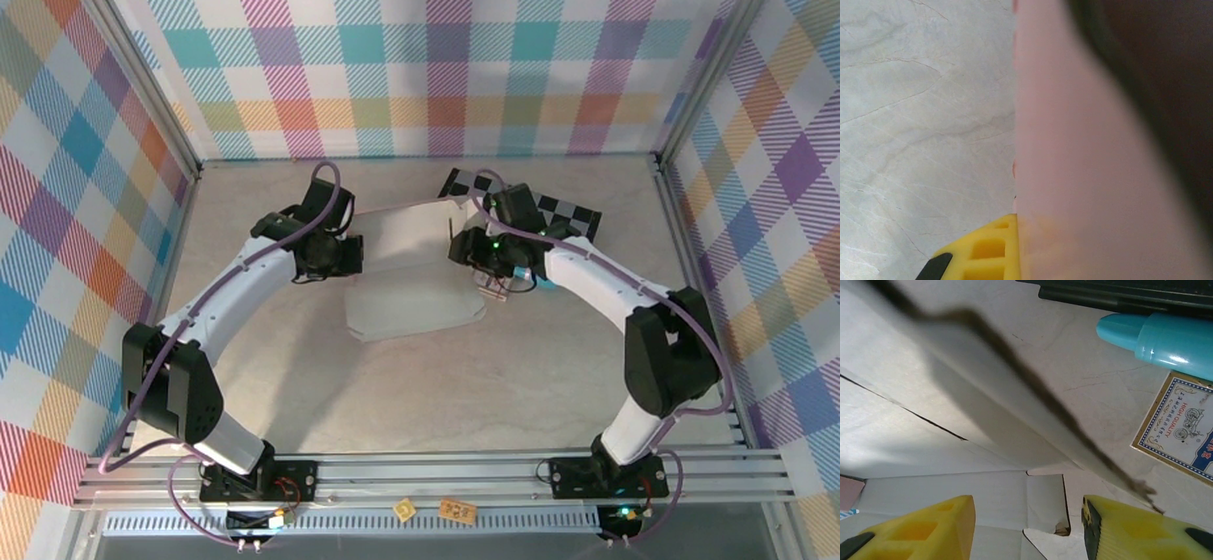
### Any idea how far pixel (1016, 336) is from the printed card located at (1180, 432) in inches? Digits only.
7.0

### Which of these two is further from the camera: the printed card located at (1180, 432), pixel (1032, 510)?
pixel (1032, 510)

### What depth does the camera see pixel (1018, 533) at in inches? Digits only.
10.2

